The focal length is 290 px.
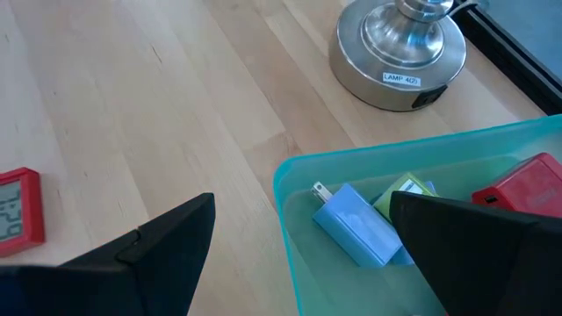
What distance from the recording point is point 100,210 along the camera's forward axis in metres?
0.234

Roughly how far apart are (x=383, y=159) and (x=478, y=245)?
0.505ft

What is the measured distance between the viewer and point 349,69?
268 millimetres

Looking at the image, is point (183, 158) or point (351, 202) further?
point (183, 158)

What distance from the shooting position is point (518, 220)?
65mm

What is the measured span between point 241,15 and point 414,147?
0.239m

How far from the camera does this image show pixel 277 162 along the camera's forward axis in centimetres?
25.7

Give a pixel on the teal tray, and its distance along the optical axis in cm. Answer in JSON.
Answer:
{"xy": [291, 175], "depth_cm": 21.0}

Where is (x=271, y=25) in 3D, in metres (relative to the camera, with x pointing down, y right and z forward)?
(-0.148, -0.009, 0.319)

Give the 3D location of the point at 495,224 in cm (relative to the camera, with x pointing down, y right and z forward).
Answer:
(1.6, 5.0, 6.6)

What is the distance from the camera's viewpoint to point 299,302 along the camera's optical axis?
8.38 inches

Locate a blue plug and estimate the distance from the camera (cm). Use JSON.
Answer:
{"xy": [356, 224], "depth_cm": 19.3}

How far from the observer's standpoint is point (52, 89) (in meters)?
0.275

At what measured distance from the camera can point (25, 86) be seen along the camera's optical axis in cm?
27.5

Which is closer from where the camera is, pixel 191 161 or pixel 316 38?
pixel 191 161

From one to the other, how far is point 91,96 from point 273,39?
7.54 inches

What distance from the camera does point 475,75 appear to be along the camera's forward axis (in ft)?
1.000

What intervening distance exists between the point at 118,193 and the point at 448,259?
0.245m

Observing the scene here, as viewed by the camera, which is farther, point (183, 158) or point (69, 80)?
point (69, 80)
